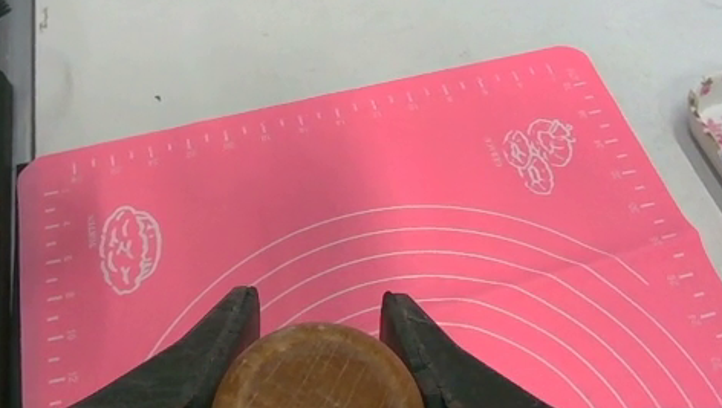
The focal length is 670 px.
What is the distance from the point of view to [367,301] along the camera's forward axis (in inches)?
11.44

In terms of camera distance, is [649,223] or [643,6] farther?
[643,6]

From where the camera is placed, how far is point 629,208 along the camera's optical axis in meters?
0.316

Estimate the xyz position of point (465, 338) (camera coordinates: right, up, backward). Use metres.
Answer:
(0.044, -0.057, -0.281)

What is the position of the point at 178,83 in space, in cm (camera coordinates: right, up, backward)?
(-9.9, 6.5, -35.9)

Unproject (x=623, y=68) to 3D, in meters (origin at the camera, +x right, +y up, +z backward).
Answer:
(0.140, 0.073, -0.363)

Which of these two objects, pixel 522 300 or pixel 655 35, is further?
pixel 655 35

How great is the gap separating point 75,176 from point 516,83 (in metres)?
0.232

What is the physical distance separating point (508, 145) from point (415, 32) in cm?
9.0

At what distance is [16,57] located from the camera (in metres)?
0.370

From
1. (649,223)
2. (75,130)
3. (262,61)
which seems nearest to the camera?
(649,223)

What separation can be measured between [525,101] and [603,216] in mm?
75

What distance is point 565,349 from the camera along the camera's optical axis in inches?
10.99

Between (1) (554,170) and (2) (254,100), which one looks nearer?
(1) (554,170)

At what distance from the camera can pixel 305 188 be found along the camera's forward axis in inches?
12.67

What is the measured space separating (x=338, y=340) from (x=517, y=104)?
0.283m

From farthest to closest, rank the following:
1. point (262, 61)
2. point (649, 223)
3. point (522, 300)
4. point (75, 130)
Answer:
1. point (262, 61)
2. point (75, 130)
3. point (649, 223)
4. point (522, 300)

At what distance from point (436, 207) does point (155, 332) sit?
14.0 centimetres

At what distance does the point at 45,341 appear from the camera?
11.04 inches

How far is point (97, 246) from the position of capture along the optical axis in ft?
1.001

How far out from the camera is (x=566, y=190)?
32.1 centimetres

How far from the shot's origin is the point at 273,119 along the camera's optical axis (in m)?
0.345

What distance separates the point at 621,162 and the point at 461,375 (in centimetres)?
26.4
